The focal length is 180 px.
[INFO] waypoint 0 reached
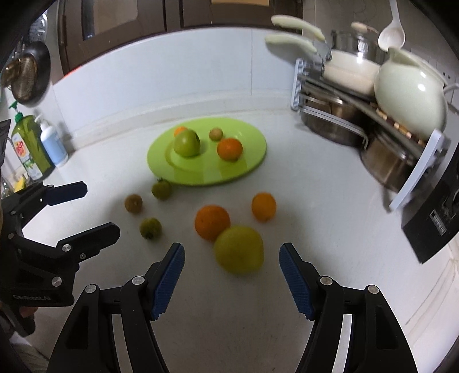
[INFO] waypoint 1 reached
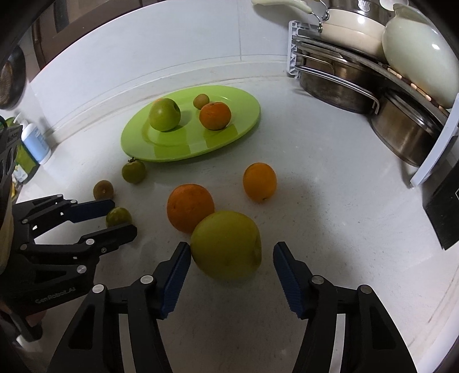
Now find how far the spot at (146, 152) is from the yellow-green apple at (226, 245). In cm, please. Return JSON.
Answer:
{"estimate_cm": 16.7}
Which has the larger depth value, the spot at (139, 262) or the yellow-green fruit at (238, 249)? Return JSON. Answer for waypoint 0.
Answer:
{"estimate": "spot at (139, 262)"}
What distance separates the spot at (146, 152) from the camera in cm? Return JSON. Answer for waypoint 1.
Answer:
{"estimate_cm": 20.0}
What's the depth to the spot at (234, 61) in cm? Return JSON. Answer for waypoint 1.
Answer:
{"estimate_cm": 34.4}
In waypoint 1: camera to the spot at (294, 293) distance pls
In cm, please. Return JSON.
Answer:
{"estimate_cm": 7.4}
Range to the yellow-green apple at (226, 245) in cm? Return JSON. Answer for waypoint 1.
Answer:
{"estimate_cm": 9.9}
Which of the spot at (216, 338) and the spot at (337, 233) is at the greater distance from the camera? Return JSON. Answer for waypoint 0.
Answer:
{"estimate": "spot at (337, 233)"}
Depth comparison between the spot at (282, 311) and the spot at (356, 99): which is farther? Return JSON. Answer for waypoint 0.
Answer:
{"estimate": "spot at (356, 99)"}
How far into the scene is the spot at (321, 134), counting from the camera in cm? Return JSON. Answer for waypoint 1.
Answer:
{"estimate_cm": 22.7}
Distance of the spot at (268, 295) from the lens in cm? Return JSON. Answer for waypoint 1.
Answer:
{"estimate_cm": 12.0}
